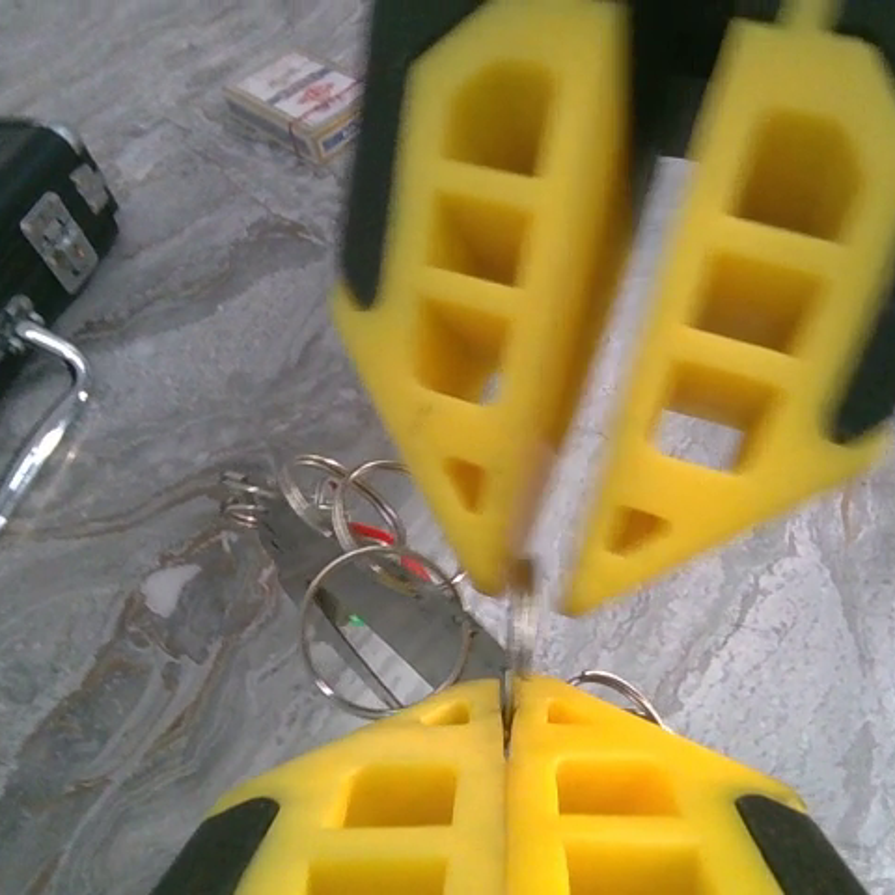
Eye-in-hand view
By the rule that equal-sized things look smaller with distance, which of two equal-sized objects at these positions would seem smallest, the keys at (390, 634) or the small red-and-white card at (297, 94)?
the small red-and-white card
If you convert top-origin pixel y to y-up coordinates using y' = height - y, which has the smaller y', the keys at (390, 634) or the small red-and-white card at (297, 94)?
the keys
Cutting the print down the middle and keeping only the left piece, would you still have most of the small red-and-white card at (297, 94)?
yes
